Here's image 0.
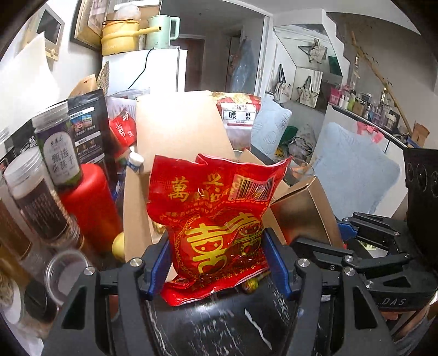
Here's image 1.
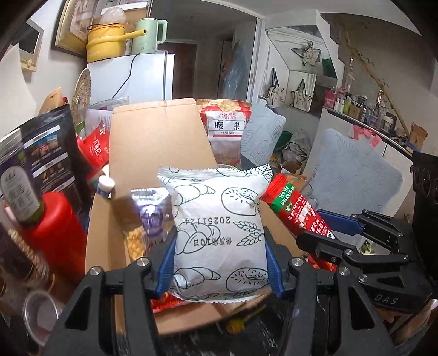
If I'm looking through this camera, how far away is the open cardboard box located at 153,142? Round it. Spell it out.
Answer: thirty-four centimetres
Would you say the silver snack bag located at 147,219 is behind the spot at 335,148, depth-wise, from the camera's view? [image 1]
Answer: nope
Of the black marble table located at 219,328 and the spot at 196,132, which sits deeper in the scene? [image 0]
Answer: the spot at 196,132
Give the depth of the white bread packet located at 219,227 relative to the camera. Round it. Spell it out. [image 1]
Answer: nine centimetres
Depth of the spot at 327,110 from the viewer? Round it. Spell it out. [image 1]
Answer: one hundred thirty-four centimetres
